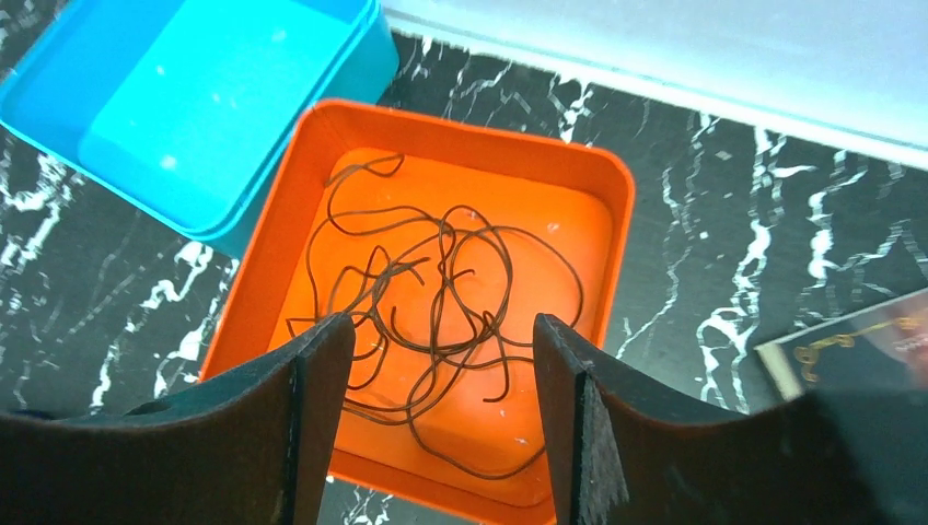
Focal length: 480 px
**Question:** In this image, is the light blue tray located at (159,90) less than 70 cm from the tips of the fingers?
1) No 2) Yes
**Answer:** 2

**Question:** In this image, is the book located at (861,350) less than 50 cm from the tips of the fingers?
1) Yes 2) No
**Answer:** 1

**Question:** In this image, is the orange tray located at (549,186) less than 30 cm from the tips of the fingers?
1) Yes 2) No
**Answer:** 1

